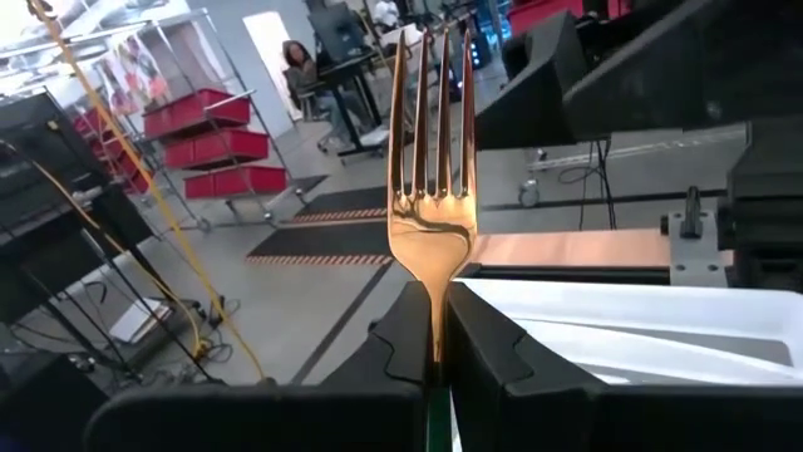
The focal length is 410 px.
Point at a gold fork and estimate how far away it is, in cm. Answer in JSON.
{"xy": [430, 219], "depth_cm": 11.0}
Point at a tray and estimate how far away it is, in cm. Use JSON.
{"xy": [221, 183], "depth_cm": 361.5}
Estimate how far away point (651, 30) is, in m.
0.107
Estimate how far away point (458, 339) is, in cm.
8.5
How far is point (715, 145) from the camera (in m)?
2.244
